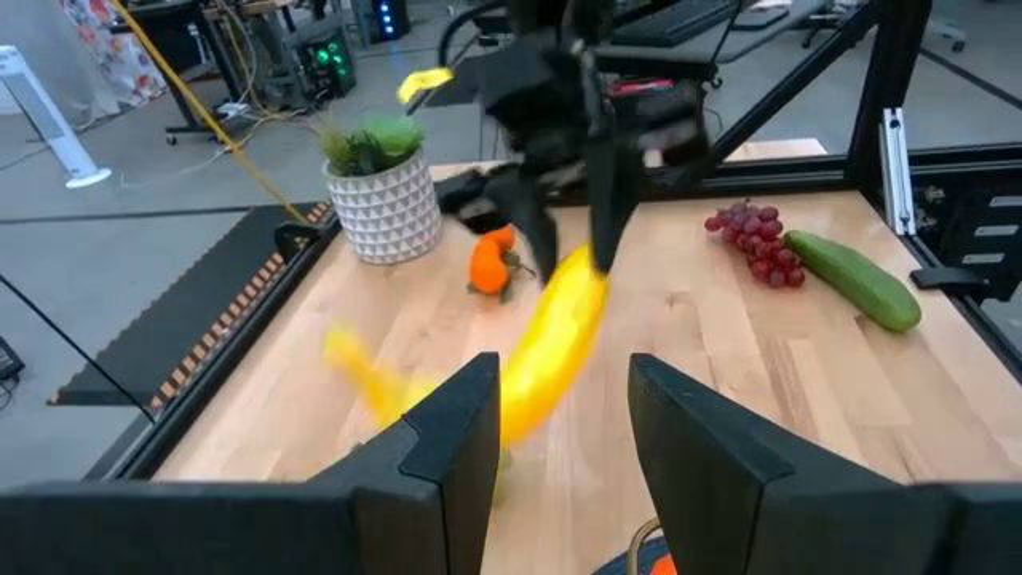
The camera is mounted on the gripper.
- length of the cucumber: 0.152 metres
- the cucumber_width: 0.041 metres
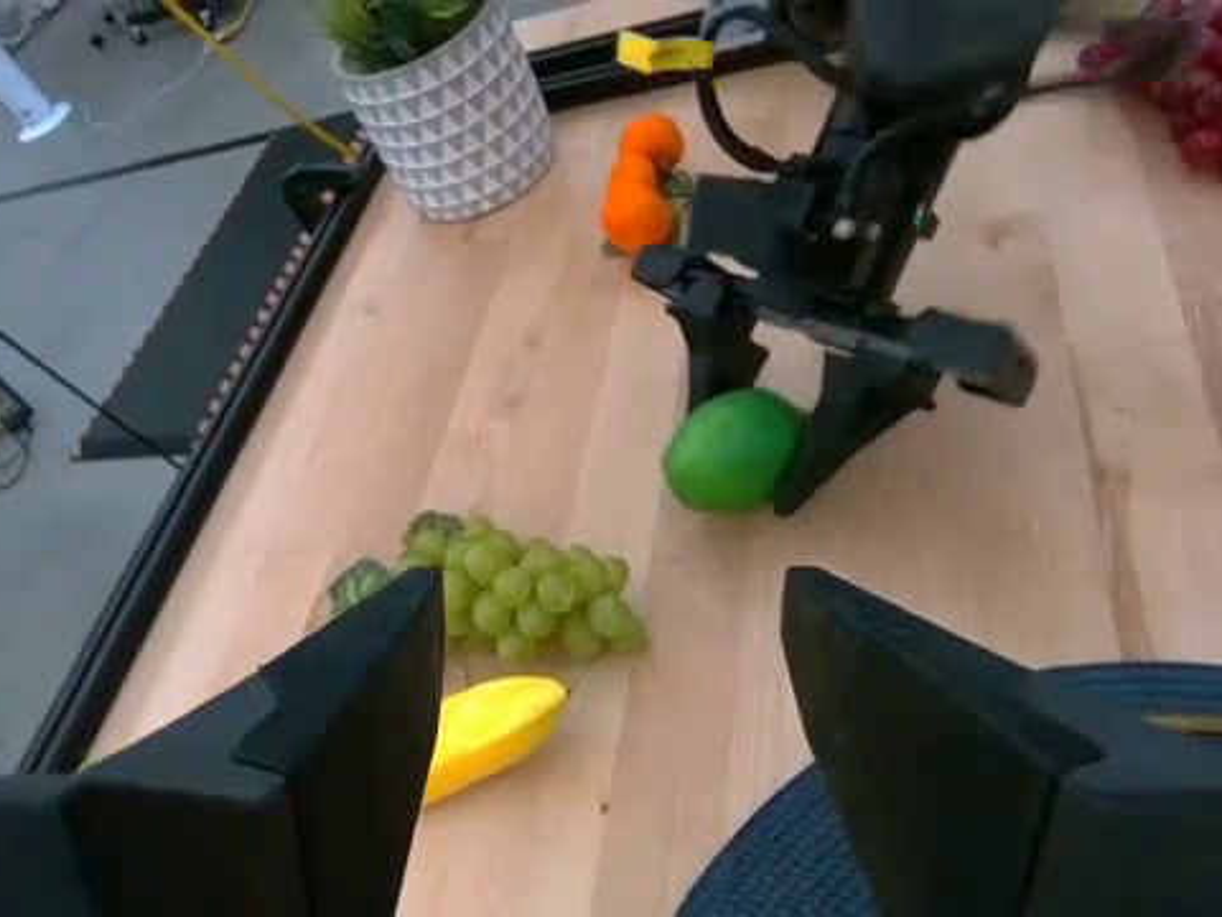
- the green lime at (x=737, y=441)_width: 0.048 metres
